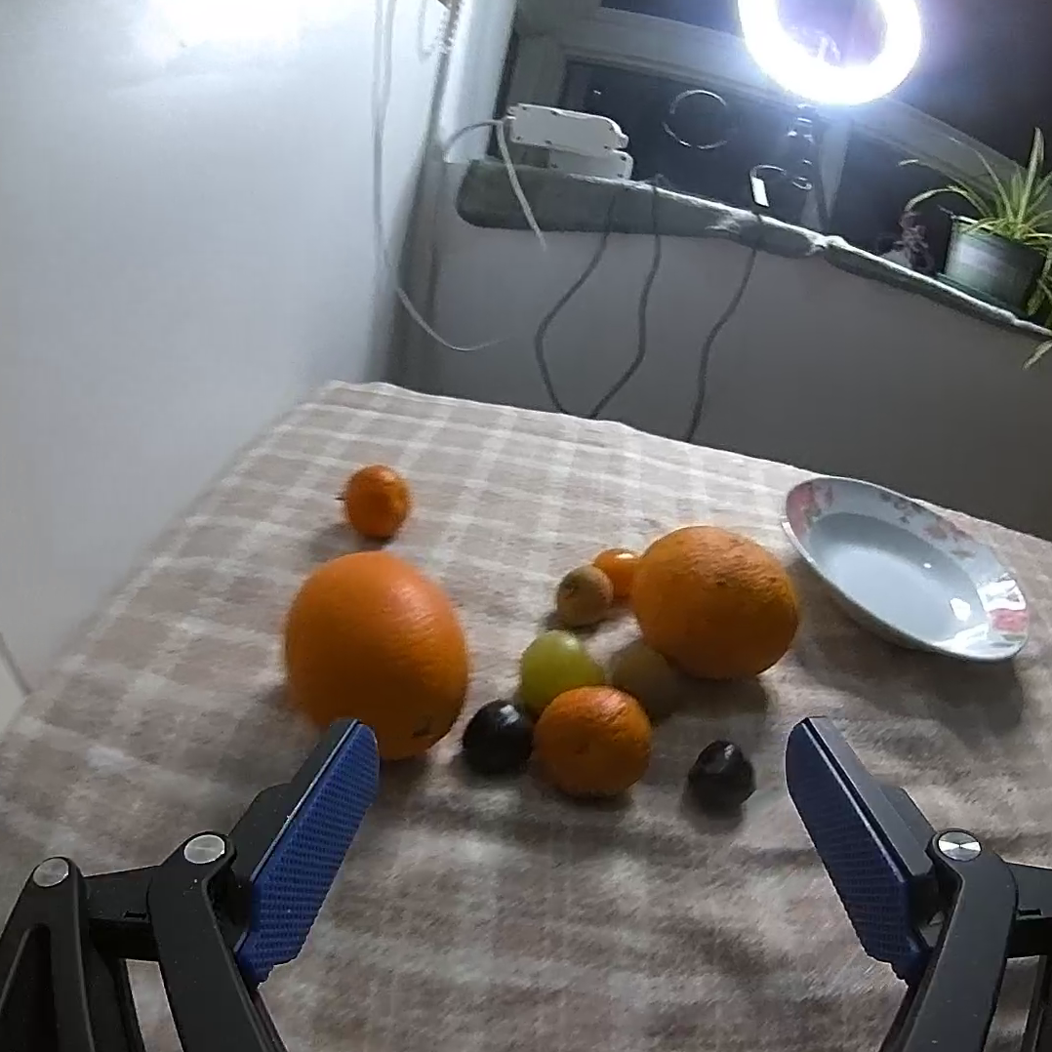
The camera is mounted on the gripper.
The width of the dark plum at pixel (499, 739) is 2.5 cm.
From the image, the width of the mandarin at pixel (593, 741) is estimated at 3.9 cm.
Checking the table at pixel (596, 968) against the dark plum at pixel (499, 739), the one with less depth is the table.
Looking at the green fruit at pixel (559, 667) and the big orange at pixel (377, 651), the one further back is the green fruit.
